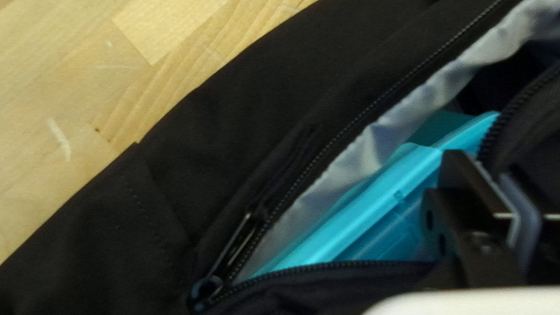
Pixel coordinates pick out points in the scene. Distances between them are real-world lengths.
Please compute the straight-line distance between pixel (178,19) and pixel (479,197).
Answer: I'd say 17 centimetres.
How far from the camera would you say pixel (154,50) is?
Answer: 24 centimetres or so.
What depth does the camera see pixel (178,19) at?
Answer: The depth is 24 centimetres.
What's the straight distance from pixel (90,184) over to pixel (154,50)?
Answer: Roughly 7 centimetres in a straight line.
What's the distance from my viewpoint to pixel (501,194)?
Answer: Somewhere near 13 centimetres.
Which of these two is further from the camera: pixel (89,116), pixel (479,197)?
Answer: Pixel (89,116) is farther.
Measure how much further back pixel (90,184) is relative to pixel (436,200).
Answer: Close to 10 centimetres.
